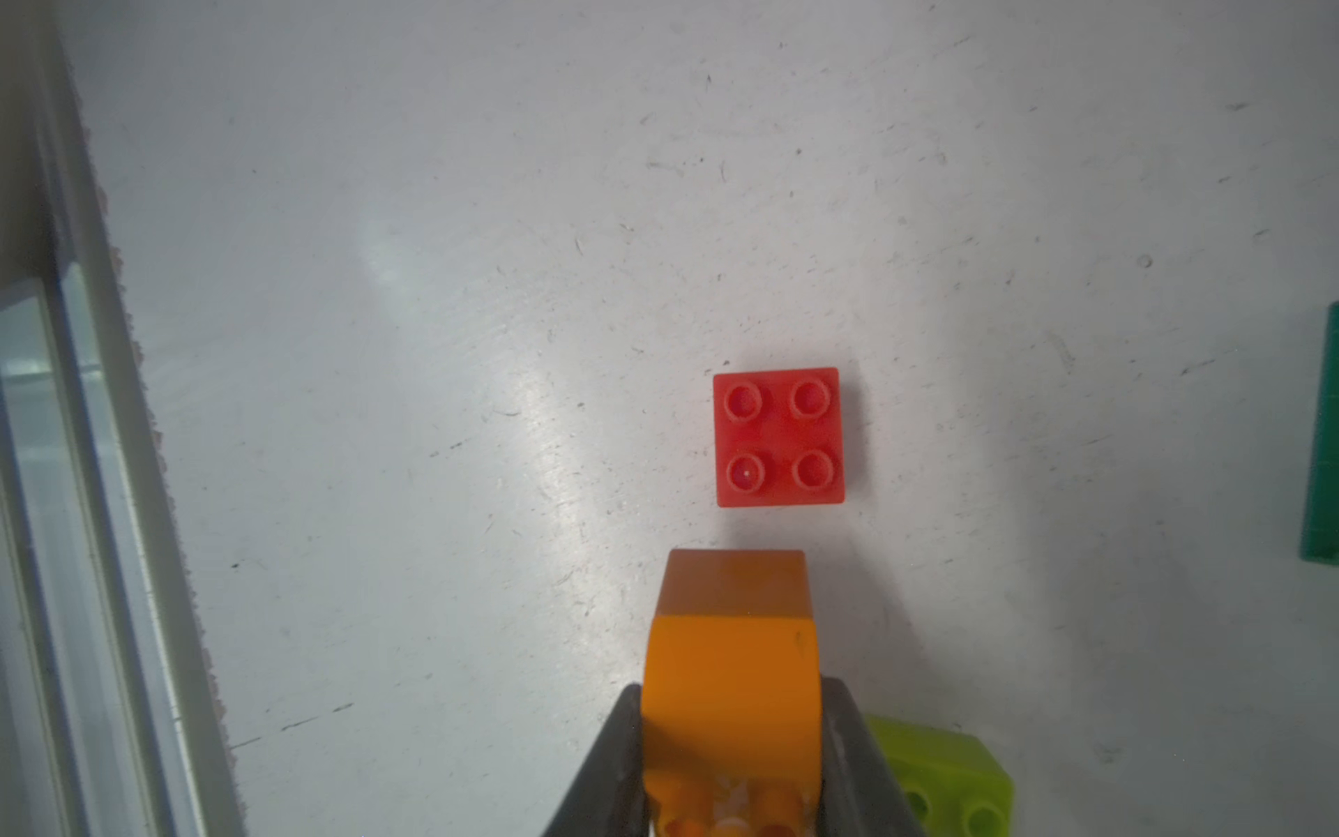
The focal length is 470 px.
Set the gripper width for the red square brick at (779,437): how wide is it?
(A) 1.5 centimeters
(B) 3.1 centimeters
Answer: (B) 3.1 centimeters
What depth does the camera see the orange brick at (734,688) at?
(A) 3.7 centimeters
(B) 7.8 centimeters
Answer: (B) 7.8 centimeters
